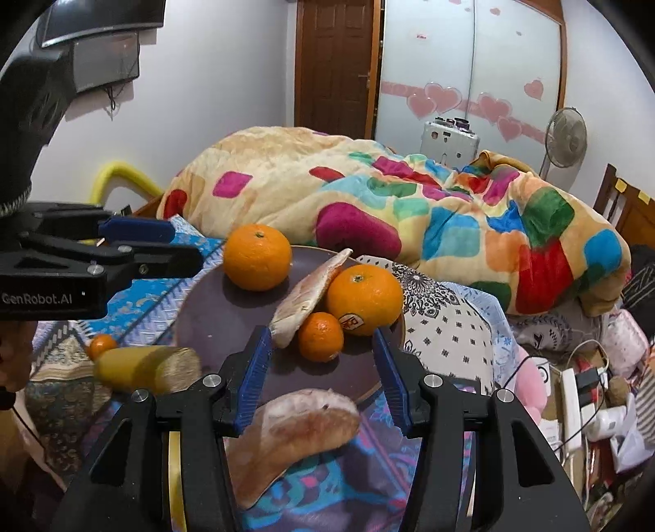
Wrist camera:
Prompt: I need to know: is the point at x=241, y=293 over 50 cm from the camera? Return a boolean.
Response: false

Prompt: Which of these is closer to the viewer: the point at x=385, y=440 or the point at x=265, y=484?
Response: The point at x=265, y=484 is nearer.

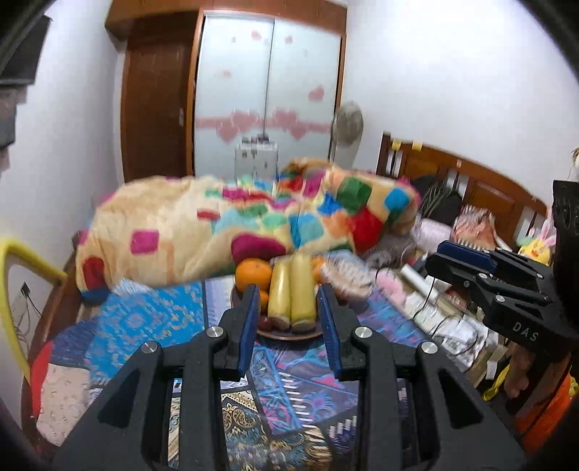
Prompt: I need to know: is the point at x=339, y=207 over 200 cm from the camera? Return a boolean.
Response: false

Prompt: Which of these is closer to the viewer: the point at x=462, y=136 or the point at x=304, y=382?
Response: The point at x=304, y=382 is nearer.

